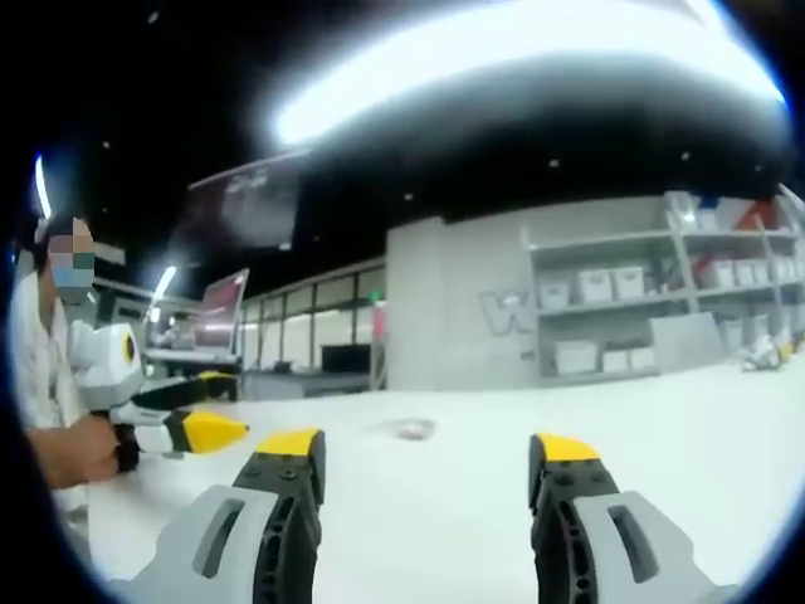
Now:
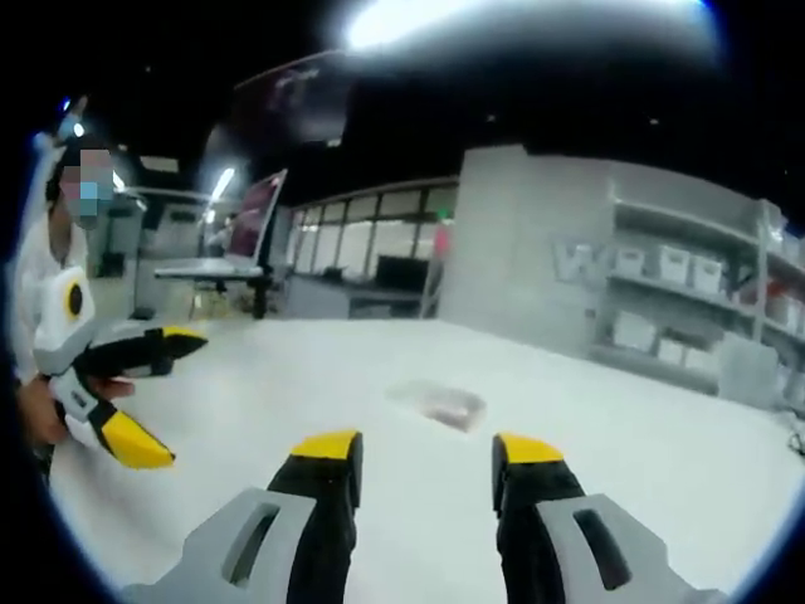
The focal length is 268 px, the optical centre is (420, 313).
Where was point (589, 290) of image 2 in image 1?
[524, 334]
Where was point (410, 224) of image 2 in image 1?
[347, 312]
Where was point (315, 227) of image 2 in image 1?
[255, 324]
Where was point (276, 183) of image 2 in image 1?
[239, 281]
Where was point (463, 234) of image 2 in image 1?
[398, 310]
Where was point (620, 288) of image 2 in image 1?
[553, 323]
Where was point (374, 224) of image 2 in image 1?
[312, 316]
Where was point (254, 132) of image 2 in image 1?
[215, 235]
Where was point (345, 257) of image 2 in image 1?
[289, 351]
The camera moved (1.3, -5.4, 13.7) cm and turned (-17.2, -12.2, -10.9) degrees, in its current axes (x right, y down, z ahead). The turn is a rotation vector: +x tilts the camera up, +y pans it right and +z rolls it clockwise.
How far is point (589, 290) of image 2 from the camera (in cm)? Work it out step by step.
Same point in image 1: (524, 334)
Lens distortion: too large to triangulate
Depth: about 214.2 cm
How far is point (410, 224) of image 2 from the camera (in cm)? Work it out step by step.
Same point in image 1: (347, 312)
Lens distortion: small
Without the rotation = (347, 312) rotated by (17.2, 12.2, 10.9) degrees = (413, 222)
Disparity in x = 413 - 410 = 3 px, too small to triangulate
Depth: about 399.6 cm
